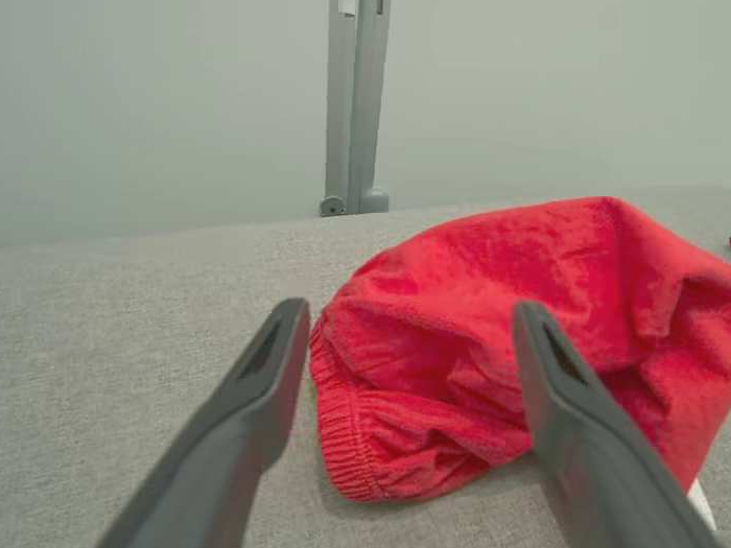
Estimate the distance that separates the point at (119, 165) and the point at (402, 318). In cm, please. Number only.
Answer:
52.1
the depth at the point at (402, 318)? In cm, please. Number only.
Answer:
19.7
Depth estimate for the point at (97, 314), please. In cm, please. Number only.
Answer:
27.9
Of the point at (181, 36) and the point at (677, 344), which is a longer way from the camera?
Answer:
point at (181, 36)
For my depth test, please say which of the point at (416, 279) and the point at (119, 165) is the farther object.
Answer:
point at (119, 165)
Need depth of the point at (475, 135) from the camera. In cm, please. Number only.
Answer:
73.7
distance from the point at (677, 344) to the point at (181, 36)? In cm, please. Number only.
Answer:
55.6
